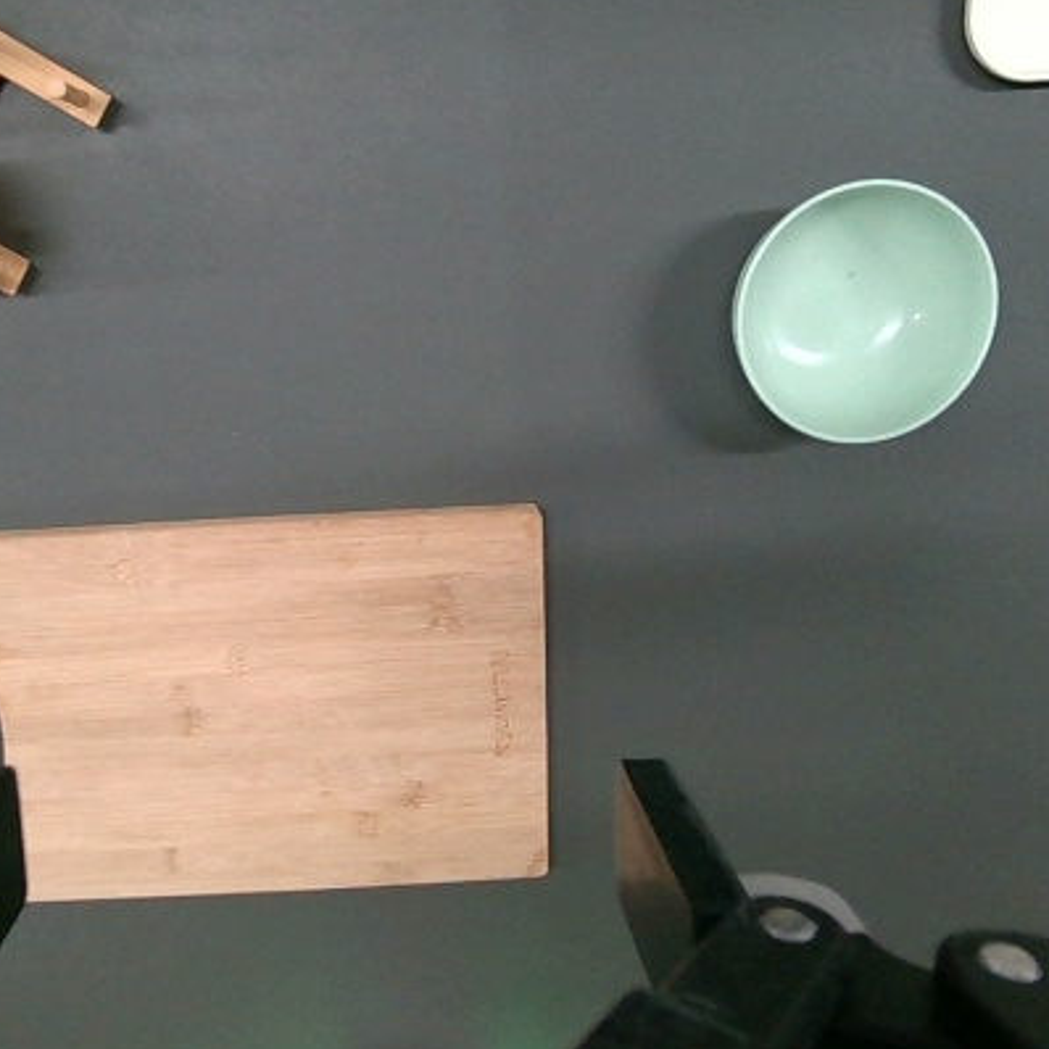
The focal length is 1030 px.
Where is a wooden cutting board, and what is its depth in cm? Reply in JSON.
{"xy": [283, 702], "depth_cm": 60.6}
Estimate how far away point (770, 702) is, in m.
0.622
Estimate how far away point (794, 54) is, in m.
0.541
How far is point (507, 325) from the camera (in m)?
0.572
